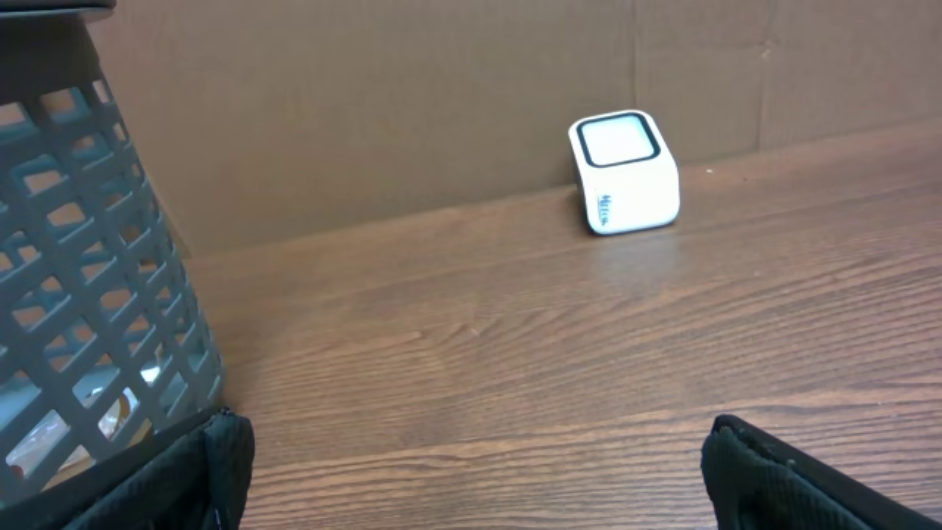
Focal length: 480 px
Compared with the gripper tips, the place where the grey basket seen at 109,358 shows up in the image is higher.
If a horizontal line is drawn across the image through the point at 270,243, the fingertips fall below it.
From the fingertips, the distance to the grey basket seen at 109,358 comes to 0.237 m.
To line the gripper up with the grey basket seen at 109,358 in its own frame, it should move 0.186 m left and 0.077 m down.
